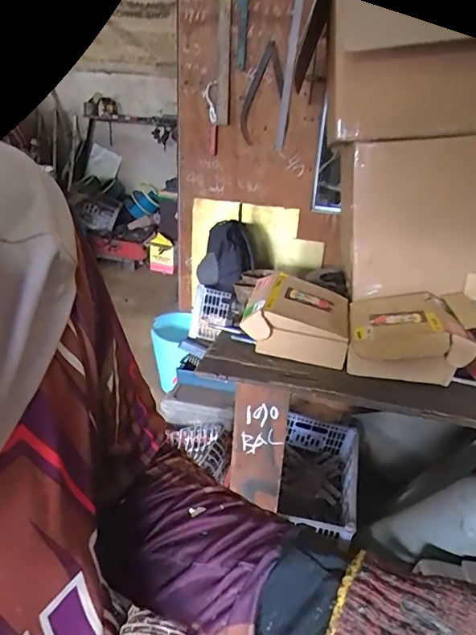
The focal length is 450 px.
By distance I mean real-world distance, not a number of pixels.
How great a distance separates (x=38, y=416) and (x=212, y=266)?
148.5 cm

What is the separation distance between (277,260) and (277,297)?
916 mm

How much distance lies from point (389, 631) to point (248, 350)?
0.87 meters

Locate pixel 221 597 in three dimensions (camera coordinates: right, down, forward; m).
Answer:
(-0.009, 0.155, 0.249)

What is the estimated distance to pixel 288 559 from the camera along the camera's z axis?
24.2 centimetres

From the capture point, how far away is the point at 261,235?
1959 mm

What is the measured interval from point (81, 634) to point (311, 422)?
1453mm

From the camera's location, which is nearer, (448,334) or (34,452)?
(34,452)

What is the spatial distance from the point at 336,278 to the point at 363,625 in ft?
4.46

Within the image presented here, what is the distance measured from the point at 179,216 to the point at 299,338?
118.0 cm

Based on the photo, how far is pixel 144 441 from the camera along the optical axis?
0.31 meters

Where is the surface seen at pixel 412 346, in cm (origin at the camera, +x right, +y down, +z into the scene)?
(36.5, 6.1, 93.6)

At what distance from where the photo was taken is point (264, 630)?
0.23 metres

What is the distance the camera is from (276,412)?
3.307 feet

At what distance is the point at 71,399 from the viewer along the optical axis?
0.21m

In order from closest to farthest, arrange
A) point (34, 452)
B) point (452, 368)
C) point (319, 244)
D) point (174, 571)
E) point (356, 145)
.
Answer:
point (34, 452), point (174, 571), point (452, 368), point (356, 145), point (319, 244)

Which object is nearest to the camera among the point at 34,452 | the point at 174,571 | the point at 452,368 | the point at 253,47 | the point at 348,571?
the point at 34,452

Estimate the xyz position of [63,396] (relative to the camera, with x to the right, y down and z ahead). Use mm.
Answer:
(-80, 36, 206)

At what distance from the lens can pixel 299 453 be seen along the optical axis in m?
1.59

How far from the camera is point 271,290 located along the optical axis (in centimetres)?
109.2

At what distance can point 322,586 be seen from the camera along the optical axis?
232mm

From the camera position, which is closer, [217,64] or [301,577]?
[301,577]

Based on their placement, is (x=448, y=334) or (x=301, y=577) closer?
(x=301, y=577)
